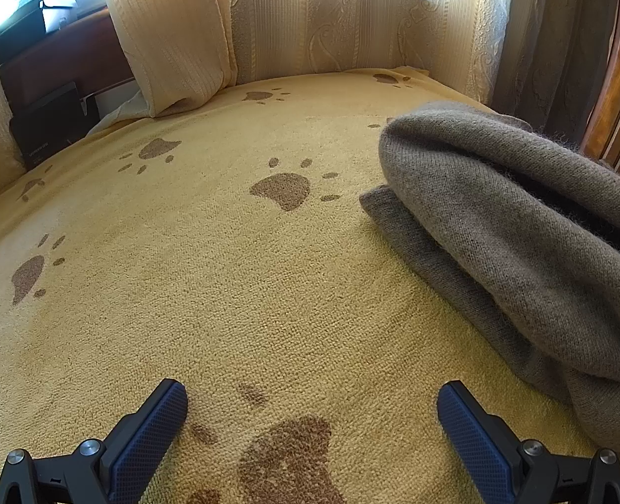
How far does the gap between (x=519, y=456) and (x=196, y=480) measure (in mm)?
109

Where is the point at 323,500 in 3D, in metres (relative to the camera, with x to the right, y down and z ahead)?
(0.005, 0.087, 0.082)

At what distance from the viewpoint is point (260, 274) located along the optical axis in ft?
0.503

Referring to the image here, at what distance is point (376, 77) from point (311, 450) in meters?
0.492

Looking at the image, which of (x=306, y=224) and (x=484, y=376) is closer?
(x=484, y=376)

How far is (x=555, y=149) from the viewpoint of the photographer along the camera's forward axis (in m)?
0.094

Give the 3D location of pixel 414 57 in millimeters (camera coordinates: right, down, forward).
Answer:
(187, -364, 455)

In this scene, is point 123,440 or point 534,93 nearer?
point 123,440

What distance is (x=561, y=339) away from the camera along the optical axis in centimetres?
8.1

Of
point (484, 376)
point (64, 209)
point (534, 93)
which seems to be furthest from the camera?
point (534, 93)

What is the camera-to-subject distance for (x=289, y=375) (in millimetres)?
117

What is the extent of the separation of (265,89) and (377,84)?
16.0cm

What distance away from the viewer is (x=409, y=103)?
34.3cm

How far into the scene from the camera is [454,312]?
0.453ft

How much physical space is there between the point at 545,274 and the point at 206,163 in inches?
9.29

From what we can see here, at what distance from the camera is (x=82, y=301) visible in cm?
13.9

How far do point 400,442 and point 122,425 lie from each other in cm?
9.9

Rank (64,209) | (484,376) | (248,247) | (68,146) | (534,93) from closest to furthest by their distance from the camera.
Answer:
(484,376), (248,247), (64,209), (68,146), (534,93)

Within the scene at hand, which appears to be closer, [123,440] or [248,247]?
[123,440]

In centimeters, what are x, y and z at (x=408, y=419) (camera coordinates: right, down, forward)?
(3.9, 6.4, 10.3)

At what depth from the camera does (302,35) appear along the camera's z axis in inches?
14.00

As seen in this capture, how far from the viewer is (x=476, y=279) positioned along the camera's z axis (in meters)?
0.109

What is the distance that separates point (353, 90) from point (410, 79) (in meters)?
0.125
